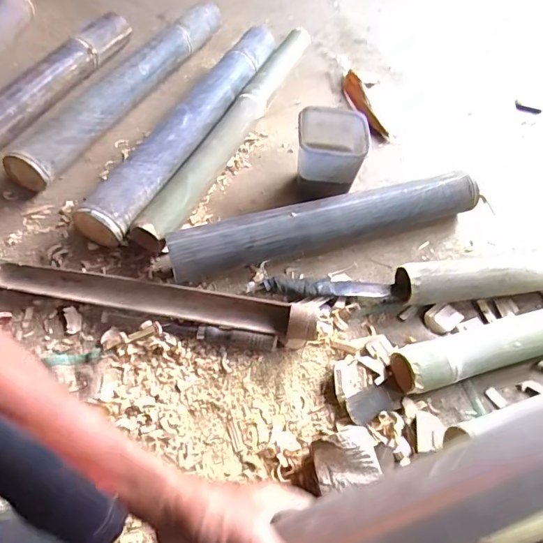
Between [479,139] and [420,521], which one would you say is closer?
[420,521]

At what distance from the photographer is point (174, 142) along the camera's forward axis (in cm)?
72.8

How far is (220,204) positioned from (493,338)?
46.4 cm

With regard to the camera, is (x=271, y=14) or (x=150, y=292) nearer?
(x=150, y=292)

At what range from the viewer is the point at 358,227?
685 millimetres

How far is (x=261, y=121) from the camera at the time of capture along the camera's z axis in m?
0.826

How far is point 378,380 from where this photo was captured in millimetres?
564

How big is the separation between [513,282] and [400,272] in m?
0.163

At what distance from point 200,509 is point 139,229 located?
1.419 ft

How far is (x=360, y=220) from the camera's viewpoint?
0.679 metres

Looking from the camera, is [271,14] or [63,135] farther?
[271,14]

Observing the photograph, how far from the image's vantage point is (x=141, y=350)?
1.955ft

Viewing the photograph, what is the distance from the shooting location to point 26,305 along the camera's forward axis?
24.89 inches

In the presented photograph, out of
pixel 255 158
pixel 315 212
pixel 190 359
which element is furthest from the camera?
pixel 255 158

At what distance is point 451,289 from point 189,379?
0.388 m

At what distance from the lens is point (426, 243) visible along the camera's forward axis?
73.1cm

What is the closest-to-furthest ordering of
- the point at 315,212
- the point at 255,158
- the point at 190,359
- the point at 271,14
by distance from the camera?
the point at 190,359 < the point at 315,212 < the point at 255,158 < the point at 271,14

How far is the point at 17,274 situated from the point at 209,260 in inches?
10.71

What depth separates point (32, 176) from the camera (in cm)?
72.1

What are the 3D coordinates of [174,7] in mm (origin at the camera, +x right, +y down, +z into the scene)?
(-222, -602, 1011)

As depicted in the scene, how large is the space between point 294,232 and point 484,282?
11.05 inches

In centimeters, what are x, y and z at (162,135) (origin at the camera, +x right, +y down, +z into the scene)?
(-17.9, -22.4, 72.8)

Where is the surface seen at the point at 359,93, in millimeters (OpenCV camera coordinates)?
(172, -351, 872)
